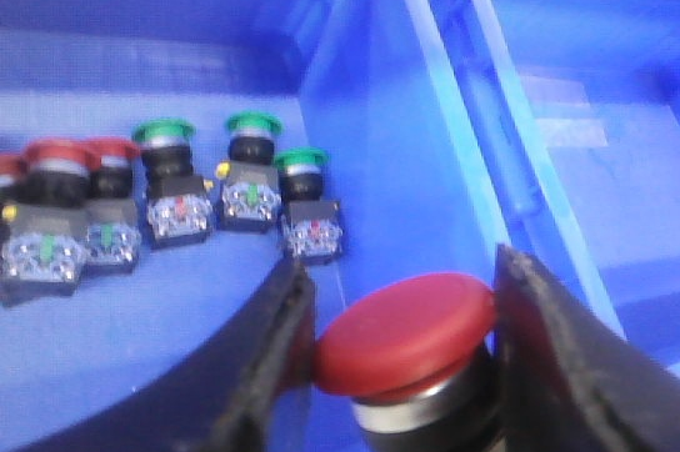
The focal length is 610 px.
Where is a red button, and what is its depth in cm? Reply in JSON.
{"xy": [409, 335], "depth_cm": 8.7}
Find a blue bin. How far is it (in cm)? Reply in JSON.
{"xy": [201, 4], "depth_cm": 41.8}
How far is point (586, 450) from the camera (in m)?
0.060
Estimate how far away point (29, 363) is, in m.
0.322
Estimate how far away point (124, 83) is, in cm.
41.6
